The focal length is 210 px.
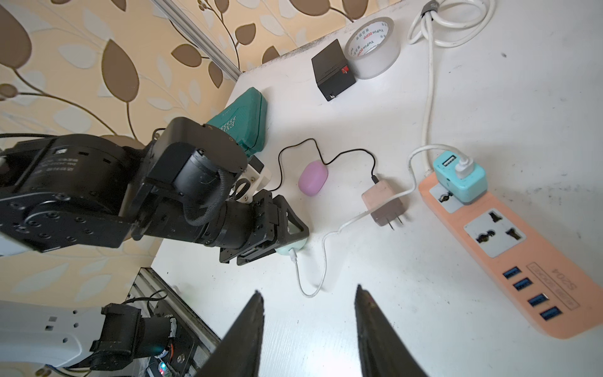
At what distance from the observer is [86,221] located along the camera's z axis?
172 millimetres

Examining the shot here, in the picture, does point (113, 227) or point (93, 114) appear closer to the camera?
point (113, 227)

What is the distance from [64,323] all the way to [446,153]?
544mm

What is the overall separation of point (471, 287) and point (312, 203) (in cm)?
23.4

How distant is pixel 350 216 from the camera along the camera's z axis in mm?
325

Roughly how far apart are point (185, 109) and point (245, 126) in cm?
37.4

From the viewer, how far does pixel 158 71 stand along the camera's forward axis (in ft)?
2.222

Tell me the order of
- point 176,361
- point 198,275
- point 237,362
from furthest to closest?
point 198,275 → point 176,361 → point 237,362

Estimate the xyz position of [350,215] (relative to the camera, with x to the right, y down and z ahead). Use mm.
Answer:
(67, 44, 326)

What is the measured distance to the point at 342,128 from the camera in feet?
1.339

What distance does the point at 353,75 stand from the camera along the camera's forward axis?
1.407 feet

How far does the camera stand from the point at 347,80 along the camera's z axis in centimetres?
43.0

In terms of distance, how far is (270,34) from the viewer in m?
0.663

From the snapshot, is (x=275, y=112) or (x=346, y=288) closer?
(x=346, y=288)

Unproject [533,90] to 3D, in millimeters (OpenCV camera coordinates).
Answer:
(271, -105, 251)

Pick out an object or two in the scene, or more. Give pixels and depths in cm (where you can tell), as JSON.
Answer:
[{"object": "black cable", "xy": [358, 149]}, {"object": "orange power strip", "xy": [551, 258], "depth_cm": 17.2}, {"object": "purple case", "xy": [312, 177], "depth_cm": 37.0}, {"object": "pink adapter", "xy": [377, 194], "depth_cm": 28.4}, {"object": "teal USB adapter", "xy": [460, 177], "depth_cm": 19.1}, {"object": "white cable", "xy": [324, 258]}]

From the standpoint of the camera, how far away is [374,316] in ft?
0.259

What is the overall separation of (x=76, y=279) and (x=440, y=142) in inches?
34.91
